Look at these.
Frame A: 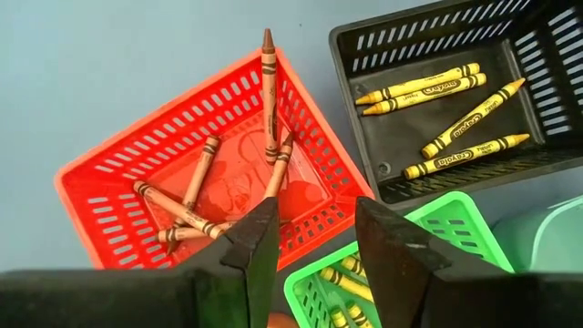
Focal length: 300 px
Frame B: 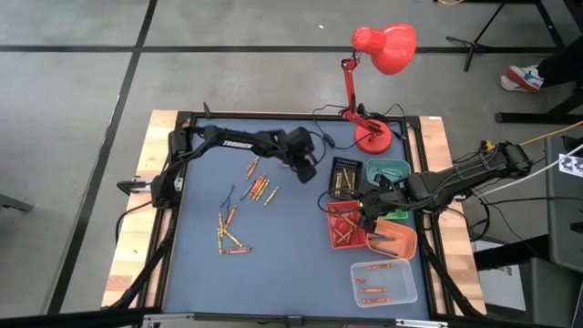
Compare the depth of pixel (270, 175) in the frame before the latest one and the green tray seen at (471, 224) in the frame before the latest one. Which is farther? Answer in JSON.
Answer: {"result": "pixel (270, 175) in the frame before the latest one"}
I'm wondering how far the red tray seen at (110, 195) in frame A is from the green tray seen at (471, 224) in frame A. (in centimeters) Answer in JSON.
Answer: {"result_cm": 21.9}
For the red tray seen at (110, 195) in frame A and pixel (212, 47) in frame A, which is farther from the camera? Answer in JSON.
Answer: {"result": "pixel (212, 47) in frame A"}
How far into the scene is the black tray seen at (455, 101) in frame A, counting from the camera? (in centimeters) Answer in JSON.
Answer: {"result_cm": 21.7}
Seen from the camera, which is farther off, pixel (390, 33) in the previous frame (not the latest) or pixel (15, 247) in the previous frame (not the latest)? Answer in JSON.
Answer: {"result": "pixel (15, 247) in the previous frame (not the latest)"}
